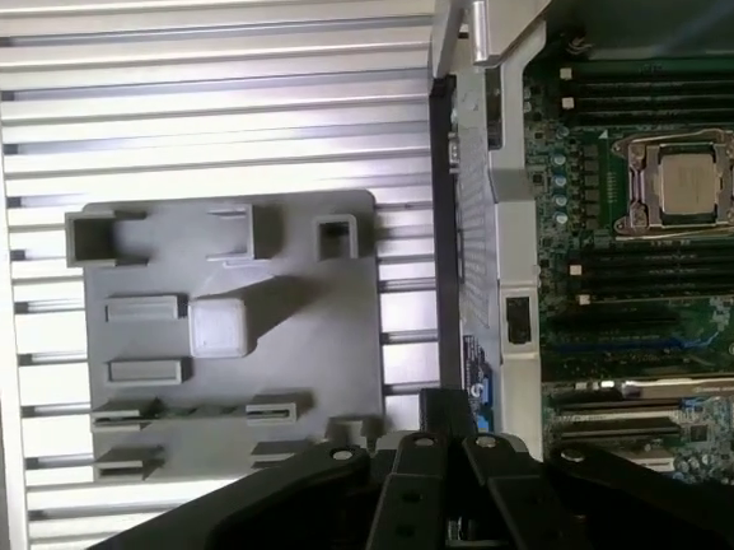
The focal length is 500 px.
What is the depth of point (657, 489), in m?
0.089
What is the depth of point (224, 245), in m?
0.369
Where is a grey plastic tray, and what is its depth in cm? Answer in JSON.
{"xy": [235, 353], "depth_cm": 23.3}
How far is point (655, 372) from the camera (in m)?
0.301
